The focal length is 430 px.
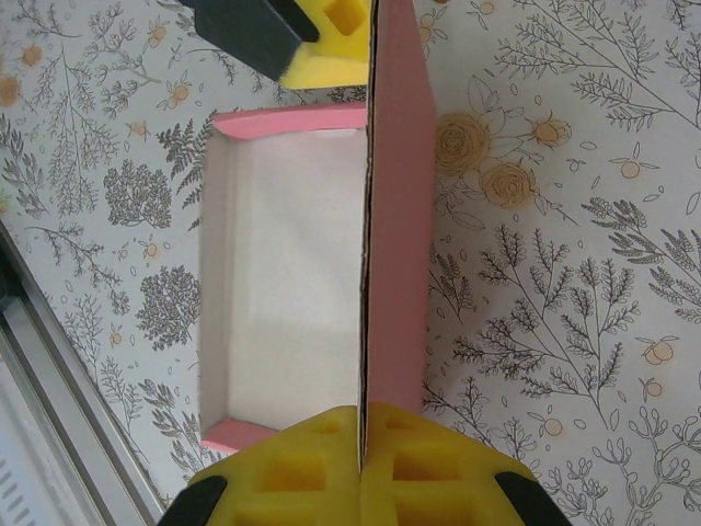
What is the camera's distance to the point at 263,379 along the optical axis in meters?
0.260

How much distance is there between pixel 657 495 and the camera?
217mm

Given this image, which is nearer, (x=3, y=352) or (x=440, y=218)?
(x=440, y=218)

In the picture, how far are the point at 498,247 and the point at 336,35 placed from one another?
0.170 metres

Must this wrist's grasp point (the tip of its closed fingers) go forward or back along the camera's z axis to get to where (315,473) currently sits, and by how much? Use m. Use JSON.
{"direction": "back", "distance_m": 0.021}

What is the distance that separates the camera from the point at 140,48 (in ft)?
1.117

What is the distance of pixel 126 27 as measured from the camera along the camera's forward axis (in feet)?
1.139

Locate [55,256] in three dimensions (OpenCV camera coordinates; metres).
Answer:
(-0.243, -0.005, 0.345)

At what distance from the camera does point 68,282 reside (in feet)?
1.110

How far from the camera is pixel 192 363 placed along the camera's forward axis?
0.984 ft

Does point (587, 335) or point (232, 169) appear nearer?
point (587, 335)

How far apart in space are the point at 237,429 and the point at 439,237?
171mm

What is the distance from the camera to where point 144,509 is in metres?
0.298

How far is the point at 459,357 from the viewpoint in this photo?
0.251 meters

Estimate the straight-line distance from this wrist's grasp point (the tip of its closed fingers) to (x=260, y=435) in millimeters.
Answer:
186

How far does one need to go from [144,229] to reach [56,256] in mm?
88

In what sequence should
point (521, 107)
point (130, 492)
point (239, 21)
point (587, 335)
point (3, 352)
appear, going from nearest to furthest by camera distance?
point (239, 21) < point (587, 335) < point (521, 107) < point (130, 492) < point (3, 352)

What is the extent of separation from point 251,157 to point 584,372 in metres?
0.226

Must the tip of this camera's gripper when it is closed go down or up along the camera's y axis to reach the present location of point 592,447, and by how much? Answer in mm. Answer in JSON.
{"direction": "down", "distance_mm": 64}

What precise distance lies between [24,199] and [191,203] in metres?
0.168

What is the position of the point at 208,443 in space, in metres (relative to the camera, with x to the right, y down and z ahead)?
(-0.088, 0.109, 0.257)

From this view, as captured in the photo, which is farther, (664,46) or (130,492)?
(130,492)

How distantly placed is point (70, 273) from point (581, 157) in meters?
0.375

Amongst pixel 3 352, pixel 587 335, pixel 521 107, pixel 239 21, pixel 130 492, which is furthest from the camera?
pixel 3 352

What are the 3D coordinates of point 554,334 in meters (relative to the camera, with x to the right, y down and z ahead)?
(0.112, 0.040, 0.238)

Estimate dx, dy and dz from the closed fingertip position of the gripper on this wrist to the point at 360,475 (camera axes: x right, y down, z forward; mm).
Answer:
(0, -4, -30)

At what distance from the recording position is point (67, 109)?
356mm
